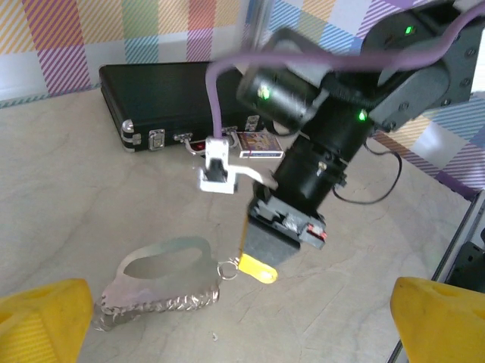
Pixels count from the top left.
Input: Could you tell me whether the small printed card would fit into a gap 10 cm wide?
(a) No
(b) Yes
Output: b
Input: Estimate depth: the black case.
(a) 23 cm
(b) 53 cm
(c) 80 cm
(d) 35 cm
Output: b
